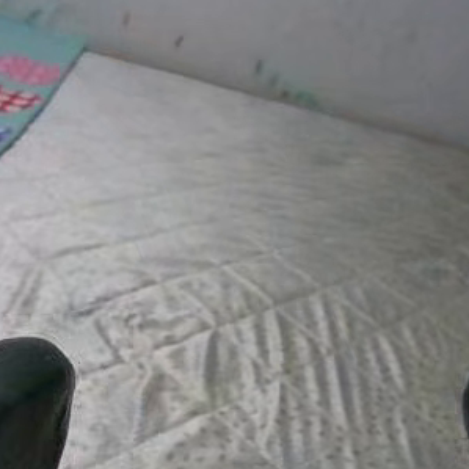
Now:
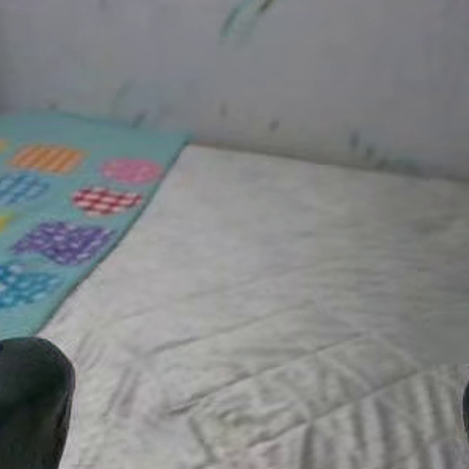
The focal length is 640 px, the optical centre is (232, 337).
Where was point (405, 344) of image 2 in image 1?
[304, 265]
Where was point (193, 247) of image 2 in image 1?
[94, 155]
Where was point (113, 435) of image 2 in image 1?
[15, 332]
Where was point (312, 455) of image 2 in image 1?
[216, 359]
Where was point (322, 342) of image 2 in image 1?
[225, 257]
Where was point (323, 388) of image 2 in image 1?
[228, 299]
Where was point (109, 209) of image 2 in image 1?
[1, 107]
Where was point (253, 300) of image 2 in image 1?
[157, 212]
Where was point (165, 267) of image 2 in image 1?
[65, 172]
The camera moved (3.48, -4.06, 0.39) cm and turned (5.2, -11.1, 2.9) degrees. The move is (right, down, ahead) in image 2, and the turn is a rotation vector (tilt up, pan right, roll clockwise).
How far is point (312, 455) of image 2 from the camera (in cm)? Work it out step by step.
Match in image 1: (216, 359)
Lens distortion: small
With the camera's turn undone = (216, 359) rotated by (-5.2, 11.1, -2.9) degrees = (344, 416)
Disparity in y = 416 - 455 = -39 px
Pixels from centre = 416 - 337 = 79 px
Depth = (focal length * move down - pixels from centre * move ahead) / disparity = (640 * (-4.06) - 79 * 0.39) / (-39) = (-2598.4 - 30.81) / (-39) = -2629.21 / (-39) = 67.4 cm
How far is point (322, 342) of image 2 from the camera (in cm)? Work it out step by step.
Match in image 1: (225, 257)
Lens distortion: small
With the camera's turn undone = (225, 257) rotated by (-5.2, 11.1, -2.9) degrees = (347, 312)
Disparity in y = 312 - 342 = -30 px
Pixels from centre = 312 - 337 = -25 px
Depth = (focal length * move down - pixels from centre * move ahead) / disparity = (640 * (-4.06) - (-25) * 0.39) / (-30) = (-2598.4 - (-9.75)) / (-30) = -2588.65 / (-30) = 86.3 cm
